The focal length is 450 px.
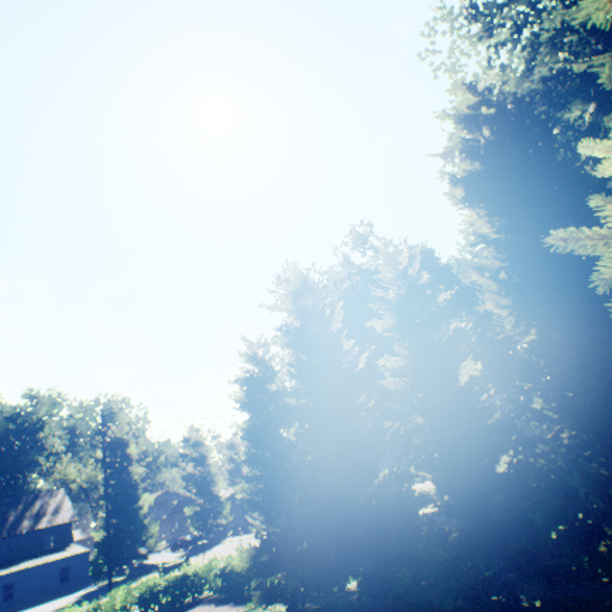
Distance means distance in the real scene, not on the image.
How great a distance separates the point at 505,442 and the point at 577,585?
5137 millimetres

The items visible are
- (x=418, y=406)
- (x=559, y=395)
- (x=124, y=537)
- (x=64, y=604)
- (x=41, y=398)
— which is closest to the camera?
(x=559, y=395)

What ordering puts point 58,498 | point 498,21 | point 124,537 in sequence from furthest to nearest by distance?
point 58,498 → point 124,537 → point 498,21

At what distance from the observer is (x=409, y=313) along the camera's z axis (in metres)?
16.3

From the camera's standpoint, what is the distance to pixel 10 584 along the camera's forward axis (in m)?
48.0

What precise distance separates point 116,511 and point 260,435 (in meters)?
38.8

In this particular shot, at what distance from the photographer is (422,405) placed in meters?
14.9

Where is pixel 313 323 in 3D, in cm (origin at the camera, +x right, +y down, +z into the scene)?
(41, 75, 2096)

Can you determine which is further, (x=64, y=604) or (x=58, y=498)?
(x=58, y=498)

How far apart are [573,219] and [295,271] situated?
12.4m

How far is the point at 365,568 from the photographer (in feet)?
58.9

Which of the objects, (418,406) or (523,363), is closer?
(523,363)

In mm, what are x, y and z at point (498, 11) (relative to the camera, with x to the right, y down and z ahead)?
(9354, -14270, 20655)

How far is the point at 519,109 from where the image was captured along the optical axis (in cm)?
1329

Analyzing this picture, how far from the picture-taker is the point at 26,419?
68.7m

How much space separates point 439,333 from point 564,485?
276 inches

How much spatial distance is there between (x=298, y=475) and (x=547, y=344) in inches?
502

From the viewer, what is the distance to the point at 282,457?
21907 mm

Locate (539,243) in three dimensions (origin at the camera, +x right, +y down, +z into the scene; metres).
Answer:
(6.47, -1.76, 12.19)

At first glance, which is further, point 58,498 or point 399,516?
point 58,498

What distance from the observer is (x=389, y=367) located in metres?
16.6

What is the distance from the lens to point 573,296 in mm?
12344

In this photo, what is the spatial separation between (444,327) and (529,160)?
254 inches
